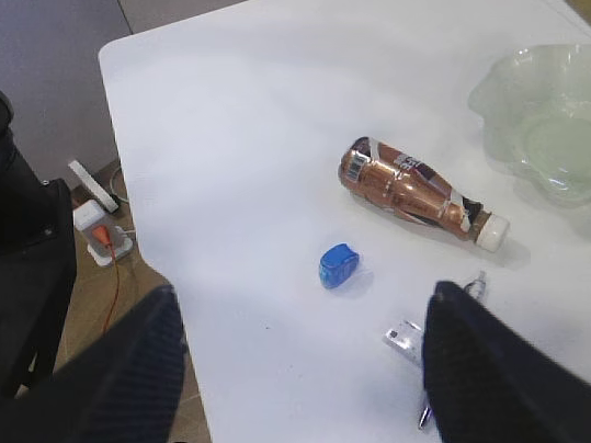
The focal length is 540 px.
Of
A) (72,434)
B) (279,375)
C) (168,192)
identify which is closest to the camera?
(72,434)

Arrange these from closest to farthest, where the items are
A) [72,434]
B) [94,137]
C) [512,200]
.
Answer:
[72,434] → [512,200] → [94,137]

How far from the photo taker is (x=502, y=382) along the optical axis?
0.081 meters

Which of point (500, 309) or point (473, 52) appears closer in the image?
point (500, 309)

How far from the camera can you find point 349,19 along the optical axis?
75.9cm

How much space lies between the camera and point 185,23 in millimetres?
813

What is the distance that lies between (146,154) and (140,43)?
24.1cm

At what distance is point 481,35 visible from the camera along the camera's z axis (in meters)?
0.697

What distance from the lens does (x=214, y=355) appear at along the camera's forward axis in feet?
1.589

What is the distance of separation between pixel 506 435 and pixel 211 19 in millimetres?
820

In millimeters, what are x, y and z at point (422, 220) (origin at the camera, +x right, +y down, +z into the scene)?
(121, -1, 511)

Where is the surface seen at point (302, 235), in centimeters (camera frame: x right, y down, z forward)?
(0.7, 1.4, 54.8)

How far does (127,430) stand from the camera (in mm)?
89

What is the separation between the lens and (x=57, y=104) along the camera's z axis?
1.401 meters

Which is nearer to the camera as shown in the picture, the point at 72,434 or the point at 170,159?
the point at 72,434

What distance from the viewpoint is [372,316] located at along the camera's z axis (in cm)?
48.4

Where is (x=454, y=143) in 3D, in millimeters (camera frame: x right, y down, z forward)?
(177, -87, 591)

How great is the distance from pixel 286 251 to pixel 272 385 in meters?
0.132

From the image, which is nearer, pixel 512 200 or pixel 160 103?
pixel 512 200

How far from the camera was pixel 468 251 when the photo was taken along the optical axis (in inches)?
20.07

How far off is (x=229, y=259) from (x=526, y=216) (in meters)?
0.295

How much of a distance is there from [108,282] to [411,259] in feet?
3.742

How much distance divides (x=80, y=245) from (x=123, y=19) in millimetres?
646
